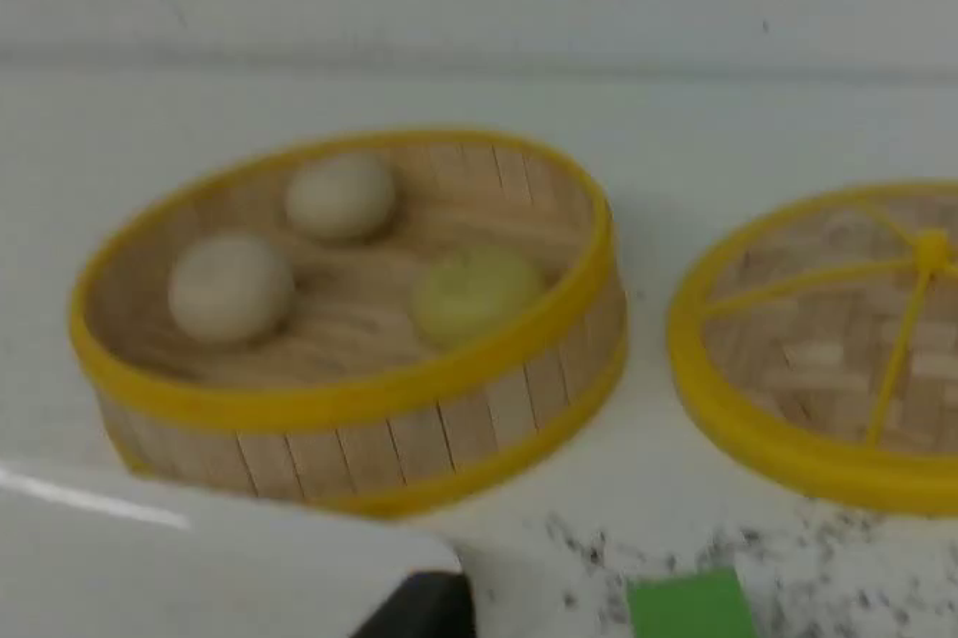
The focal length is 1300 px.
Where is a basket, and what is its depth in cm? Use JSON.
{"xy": [340, 419], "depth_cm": 45.9}
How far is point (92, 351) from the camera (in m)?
0.493
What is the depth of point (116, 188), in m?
0.738
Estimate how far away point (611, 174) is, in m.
0.711
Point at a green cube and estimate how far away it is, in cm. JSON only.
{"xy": [690, 615], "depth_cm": 39.4}
